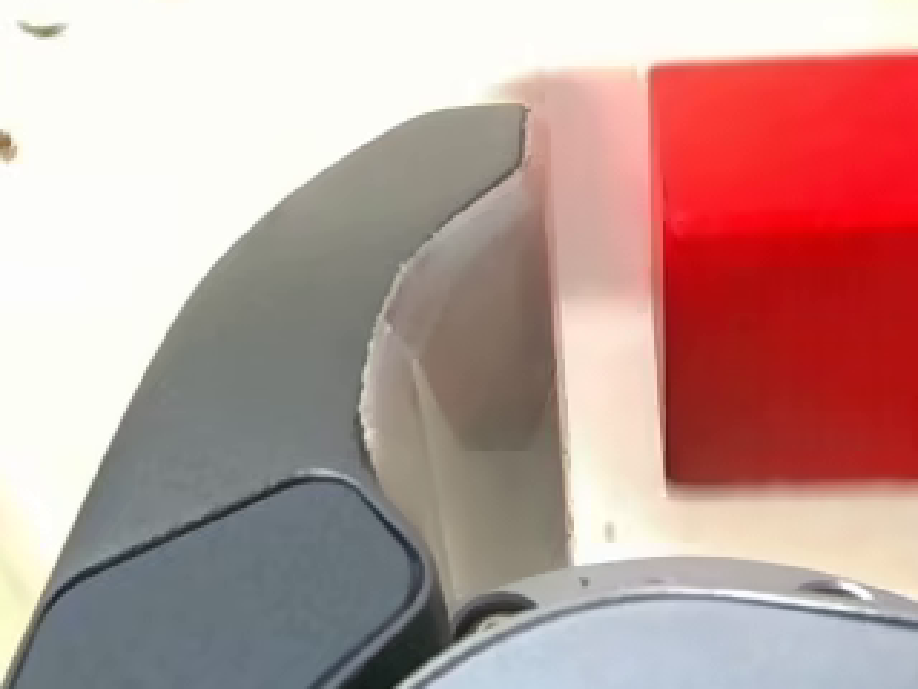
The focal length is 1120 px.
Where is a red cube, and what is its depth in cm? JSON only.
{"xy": [847, 205], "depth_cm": 11.4}
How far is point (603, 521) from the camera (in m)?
0.200
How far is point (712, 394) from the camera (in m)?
0.124
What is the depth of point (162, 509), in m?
0.073
